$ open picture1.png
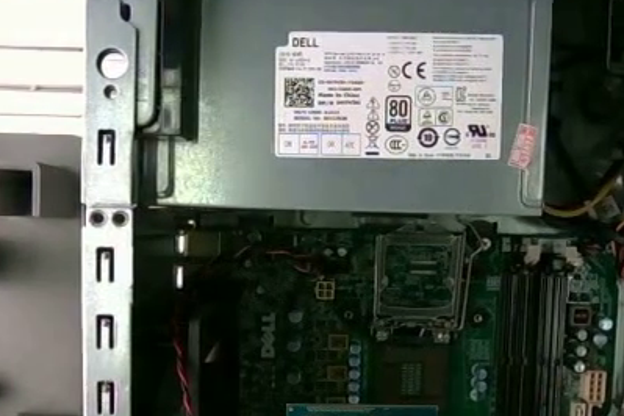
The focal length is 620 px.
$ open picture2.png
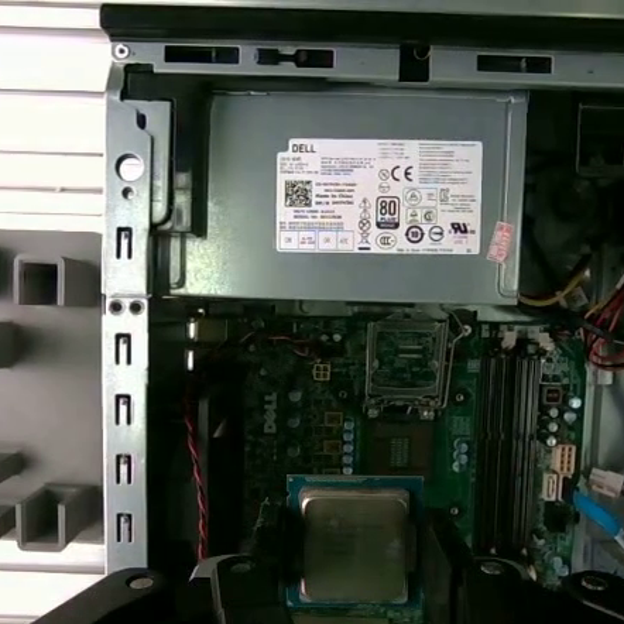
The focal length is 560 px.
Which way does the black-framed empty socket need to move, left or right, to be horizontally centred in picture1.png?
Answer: Left
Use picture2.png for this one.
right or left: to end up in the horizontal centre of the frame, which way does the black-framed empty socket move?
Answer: Left
